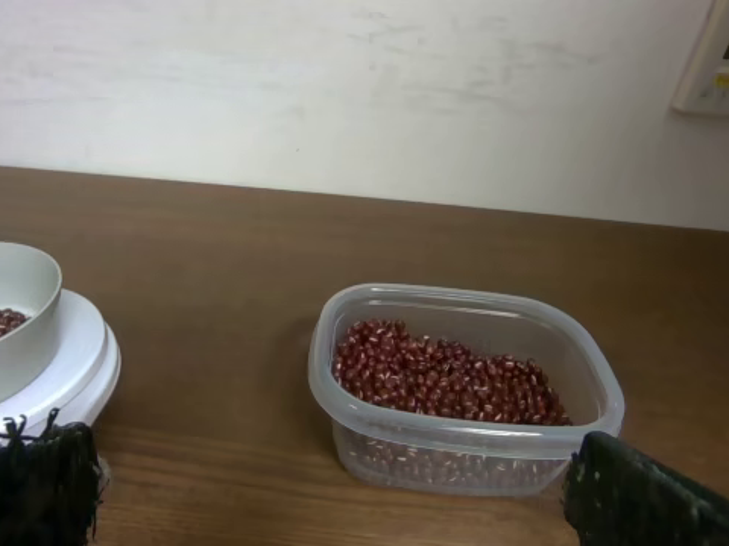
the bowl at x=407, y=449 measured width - 15.7 cm
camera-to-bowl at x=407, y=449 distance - 24.6 cm
